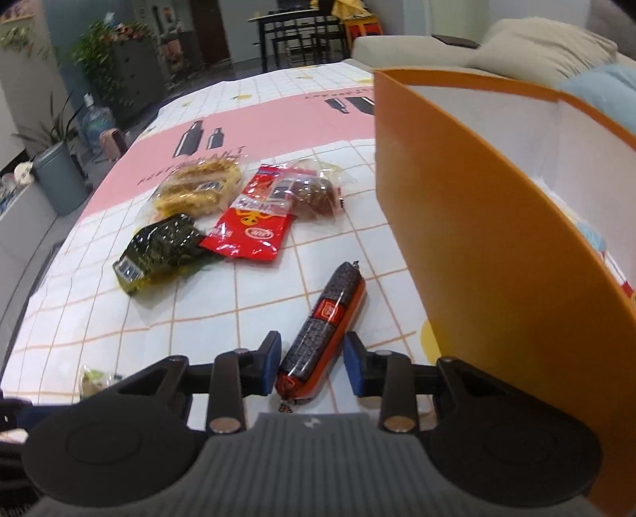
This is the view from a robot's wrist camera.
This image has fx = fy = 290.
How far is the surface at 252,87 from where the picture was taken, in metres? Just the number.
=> 0.677
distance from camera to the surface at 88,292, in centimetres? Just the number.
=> 22.6
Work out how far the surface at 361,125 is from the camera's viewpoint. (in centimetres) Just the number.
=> 38.5
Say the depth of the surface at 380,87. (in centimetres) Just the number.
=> 17.6
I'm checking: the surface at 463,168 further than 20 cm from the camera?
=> no
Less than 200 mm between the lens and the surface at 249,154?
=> no
